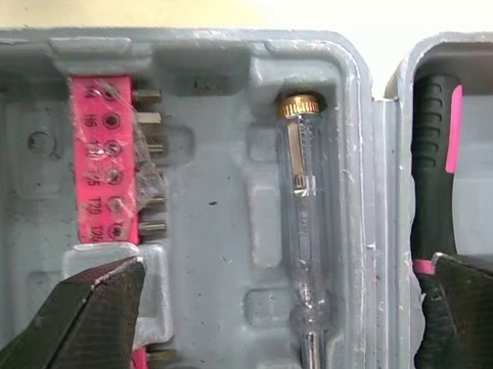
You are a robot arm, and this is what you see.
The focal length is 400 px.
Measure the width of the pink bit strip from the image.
About 1.7cm, judging by the image.
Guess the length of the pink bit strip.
4.6cm, roughly.
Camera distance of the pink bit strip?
The depth is 11.2cm.
